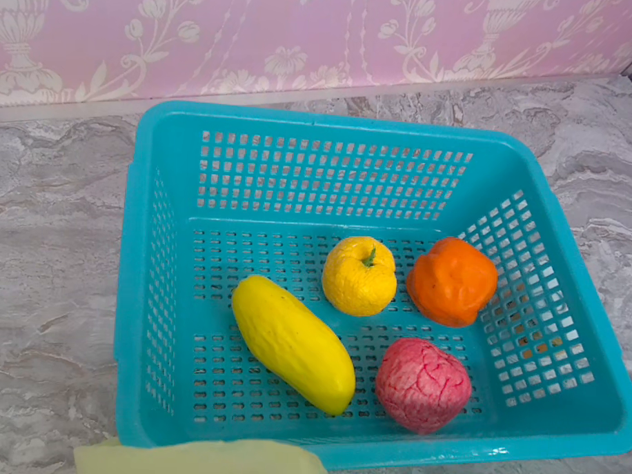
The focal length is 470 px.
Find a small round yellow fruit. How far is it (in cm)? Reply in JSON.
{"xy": [359, 279], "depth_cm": 38.9}
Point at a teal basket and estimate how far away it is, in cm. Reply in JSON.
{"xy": [253, 187], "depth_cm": 43.0}
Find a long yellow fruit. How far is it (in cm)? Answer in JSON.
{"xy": [294, 345], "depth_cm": 35.5}
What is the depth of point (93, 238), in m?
0.423
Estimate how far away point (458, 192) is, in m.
0.461
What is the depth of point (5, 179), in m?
0.433
